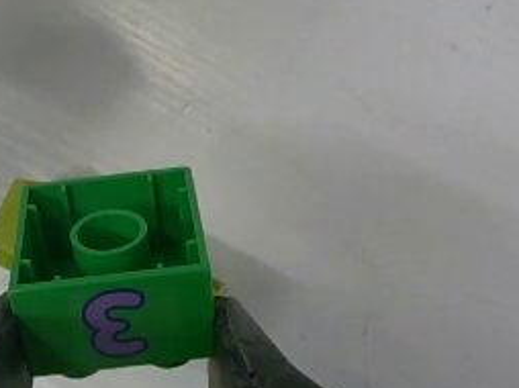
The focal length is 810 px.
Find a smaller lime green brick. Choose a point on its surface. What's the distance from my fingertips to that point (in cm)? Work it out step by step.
Where the fingertips would meet: pixel (120, 313), depth ≈ 14.9 cm
Smaller lime green brick: pixel (113, 284), depth ≈ 12.7 cm
Forward = object depth − fingertip depth = 12.7 − 14.9 = -2.2 cm
Right of the fingertips ≈ 0.0 cm
Down from the fingertips ≈ -0.7 cm
Distance = √(forward² + right² + down²) = √((-2.2)² + 0.0² + (-0.7)²) = 2.3 cm
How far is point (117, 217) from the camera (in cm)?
14.2
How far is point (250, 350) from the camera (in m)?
0.11
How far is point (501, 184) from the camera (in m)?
0.23
